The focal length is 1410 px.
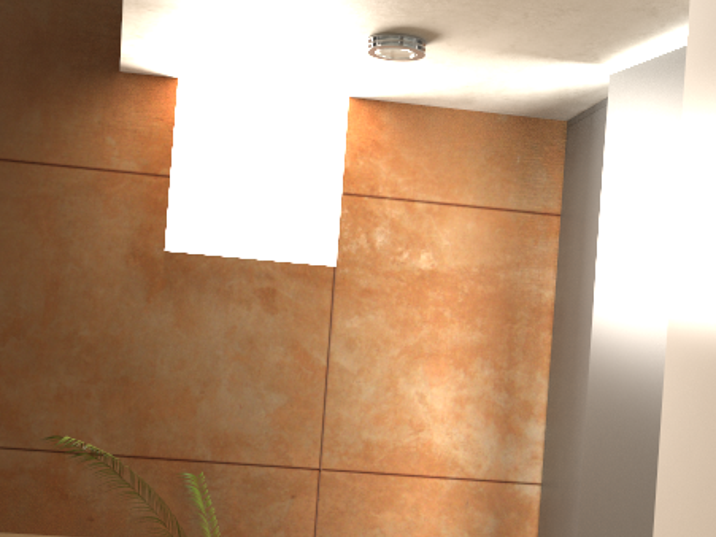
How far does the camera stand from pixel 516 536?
4.99m

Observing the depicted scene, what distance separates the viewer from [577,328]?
15.8 ft

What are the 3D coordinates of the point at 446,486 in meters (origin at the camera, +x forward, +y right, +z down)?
(4.96, 0.32, 0.78)

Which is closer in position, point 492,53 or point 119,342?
point 492,53

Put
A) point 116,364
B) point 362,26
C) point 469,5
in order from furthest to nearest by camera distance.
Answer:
point 116,364 > point 362,26 > point 469,5

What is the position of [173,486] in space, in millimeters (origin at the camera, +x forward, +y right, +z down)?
(4795, -634, 751)

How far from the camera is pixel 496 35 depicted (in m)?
4.10

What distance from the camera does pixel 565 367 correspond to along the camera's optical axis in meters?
4.88

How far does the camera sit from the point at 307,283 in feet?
16.2

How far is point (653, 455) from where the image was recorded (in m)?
3.86

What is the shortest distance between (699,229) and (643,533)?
3.17 ft

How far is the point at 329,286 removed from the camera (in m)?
4.95

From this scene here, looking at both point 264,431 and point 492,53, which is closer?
point 492,53

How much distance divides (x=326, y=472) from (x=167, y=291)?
838 mm

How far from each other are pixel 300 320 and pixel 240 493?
638mm

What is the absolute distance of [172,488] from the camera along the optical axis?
479 centimetres

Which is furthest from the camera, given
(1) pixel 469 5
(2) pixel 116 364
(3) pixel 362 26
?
(2) pixel 116 364

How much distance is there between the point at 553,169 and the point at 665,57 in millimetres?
1130

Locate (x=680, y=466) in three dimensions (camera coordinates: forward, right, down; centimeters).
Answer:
(330, 76, 47)

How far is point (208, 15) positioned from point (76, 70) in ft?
3.04

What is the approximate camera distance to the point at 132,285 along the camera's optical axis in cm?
483

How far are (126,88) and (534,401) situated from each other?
1807 mm

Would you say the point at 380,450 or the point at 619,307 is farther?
the point at 380,450
